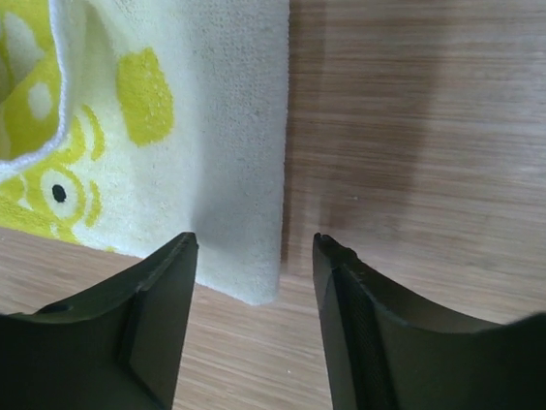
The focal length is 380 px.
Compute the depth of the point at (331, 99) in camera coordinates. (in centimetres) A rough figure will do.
13 centimetres
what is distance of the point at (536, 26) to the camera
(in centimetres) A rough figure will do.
10 centimetres
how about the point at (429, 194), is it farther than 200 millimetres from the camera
no
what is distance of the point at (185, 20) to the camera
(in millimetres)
114 millimetres
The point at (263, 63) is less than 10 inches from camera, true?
yes
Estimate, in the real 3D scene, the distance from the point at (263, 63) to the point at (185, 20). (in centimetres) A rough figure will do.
3 centimetres
